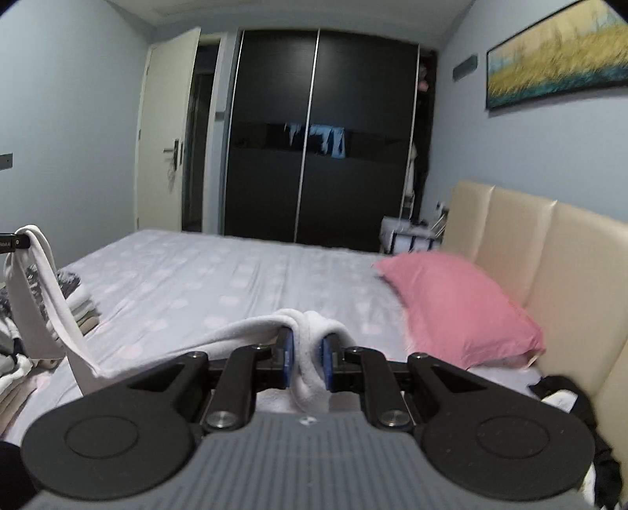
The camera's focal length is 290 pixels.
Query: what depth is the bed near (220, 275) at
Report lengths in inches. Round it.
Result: 47
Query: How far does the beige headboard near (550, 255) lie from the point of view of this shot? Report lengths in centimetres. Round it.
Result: 75
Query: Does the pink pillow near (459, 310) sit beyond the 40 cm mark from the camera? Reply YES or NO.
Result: YES
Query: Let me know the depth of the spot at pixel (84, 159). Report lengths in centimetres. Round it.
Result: 173
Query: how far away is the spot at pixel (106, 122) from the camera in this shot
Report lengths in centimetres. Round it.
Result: 185
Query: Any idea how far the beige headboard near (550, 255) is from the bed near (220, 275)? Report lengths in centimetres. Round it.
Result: 127
